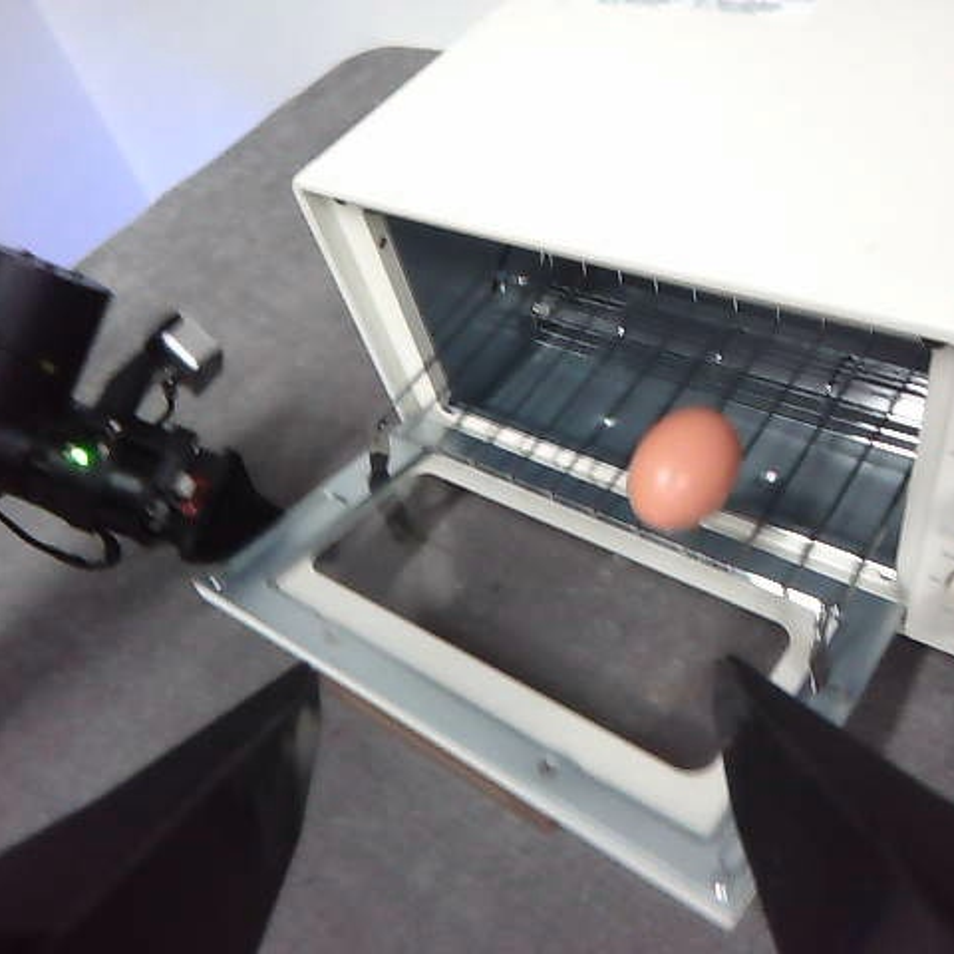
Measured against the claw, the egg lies right.
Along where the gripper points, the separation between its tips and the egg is 243 mm.
